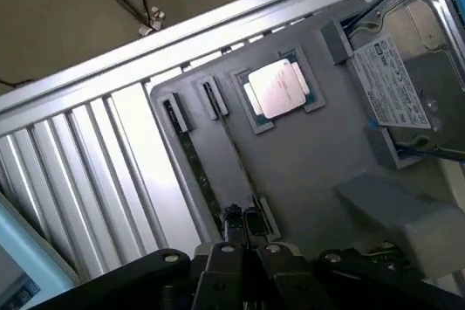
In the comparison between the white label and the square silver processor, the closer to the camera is the white label.
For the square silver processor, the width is 0.049 metres.
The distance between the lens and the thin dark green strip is 0.291 metres.
